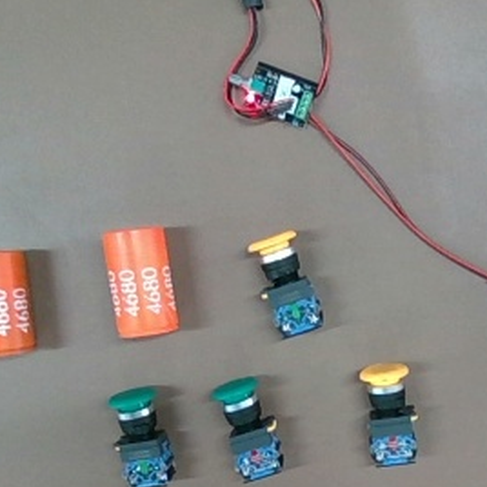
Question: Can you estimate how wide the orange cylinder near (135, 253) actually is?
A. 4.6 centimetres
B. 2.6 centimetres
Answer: A.

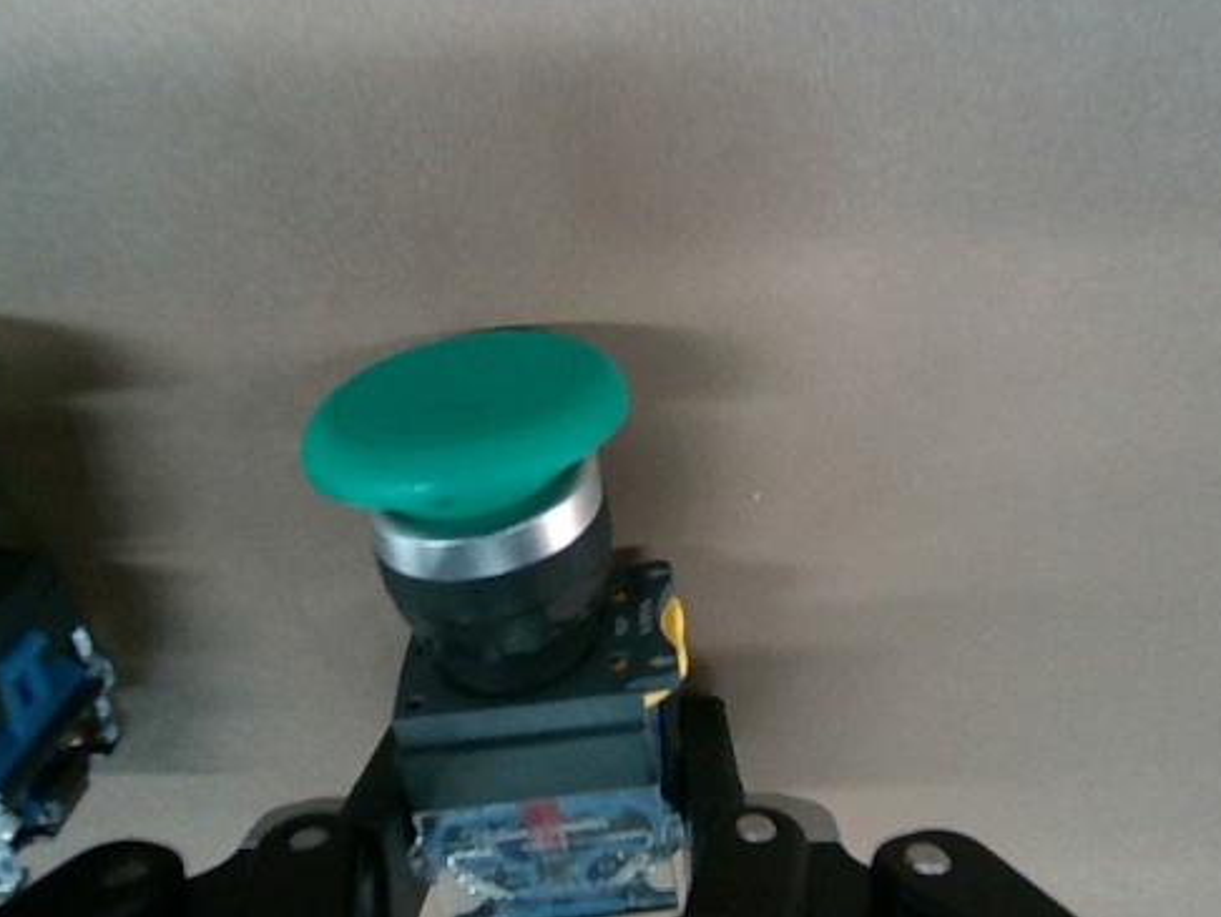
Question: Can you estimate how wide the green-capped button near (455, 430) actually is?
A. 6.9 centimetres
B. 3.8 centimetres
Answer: B.

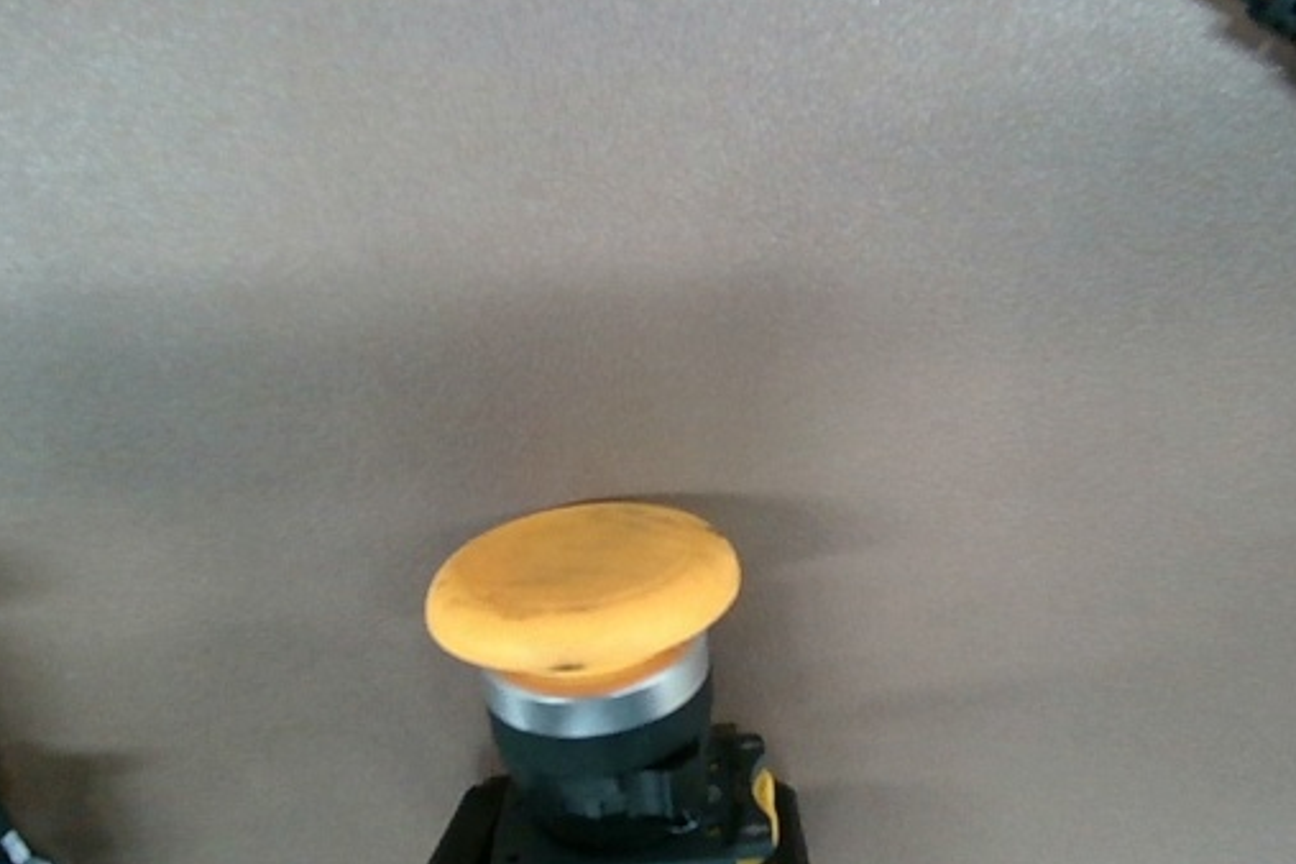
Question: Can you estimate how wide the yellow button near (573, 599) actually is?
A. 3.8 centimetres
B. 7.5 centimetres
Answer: A.

